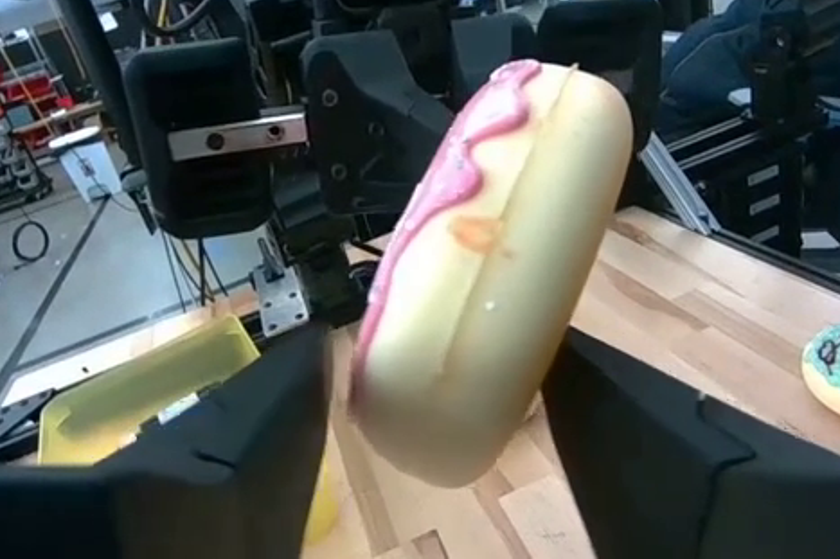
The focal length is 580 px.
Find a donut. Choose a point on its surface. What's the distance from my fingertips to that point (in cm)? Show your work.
Where the fingertips would meet: at (440, 342), depth ≈ 11.0 cm
Donut: at (499, 232), depth ≈ 8.0 cm
Forward = object depth − fingertip depth = 8.0 − 11.0 = -3.0 cm
Right of the fingertips ≈ 0.5 cm
Down from the fingertips ≈ -2.0 cm
Distance = √(forward² + right² + down²) = √((-3.0)² + 0.5² + (-2.0)²) = 3.6 cm
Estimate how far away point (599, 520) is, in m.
0.08
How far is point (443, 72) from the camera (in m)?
0.21
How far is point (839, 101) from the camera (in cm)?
99.4
